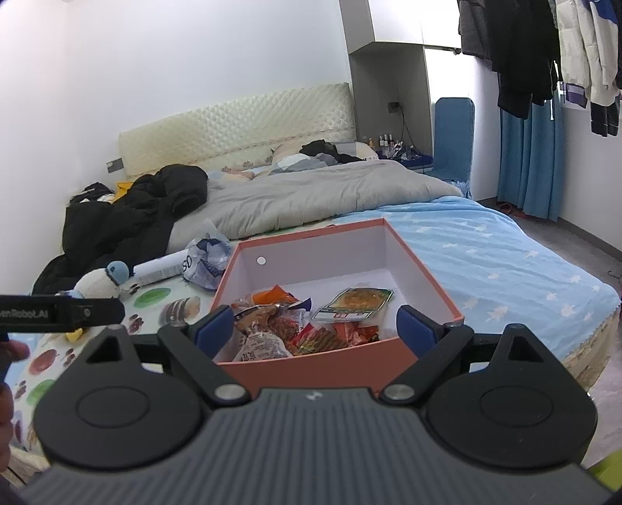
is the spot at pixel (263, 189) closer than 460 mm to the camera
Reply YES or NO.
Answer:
NO
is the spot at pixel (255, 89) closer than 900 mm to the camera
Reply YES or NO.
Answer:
NO
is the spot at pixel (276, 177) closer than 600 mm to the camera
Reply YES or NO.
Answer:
NO
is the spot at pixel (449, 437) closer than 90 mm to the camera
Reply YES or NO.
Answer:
YES
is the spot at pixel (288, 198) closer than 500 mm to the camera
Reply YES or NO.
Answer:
NO
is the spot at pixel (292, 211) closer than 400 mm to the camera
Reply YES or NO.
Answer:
NO
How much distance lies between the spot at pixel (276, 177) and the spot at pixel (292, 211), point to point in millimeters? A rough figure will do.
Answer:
398 mm
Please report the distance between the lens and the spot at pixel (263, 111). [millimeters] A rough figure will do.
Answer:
1869 mm
